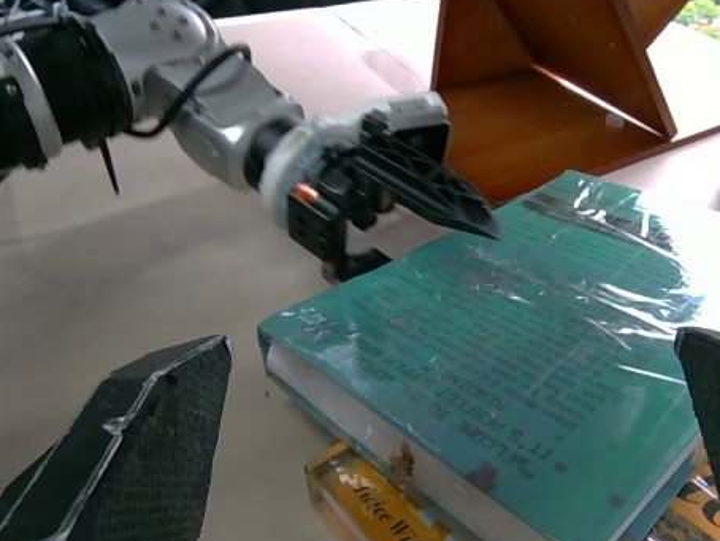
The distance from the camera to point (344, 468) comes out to 0.226 m.
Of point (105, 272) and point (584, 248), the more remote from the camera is point (105, 272).
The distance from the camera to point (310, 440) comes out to 0.265 m.
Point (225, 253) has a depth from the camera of 0.355 m.
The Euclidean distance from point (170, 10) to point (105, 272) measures 0.141 m.
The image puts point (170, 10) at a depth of 0.327 m.
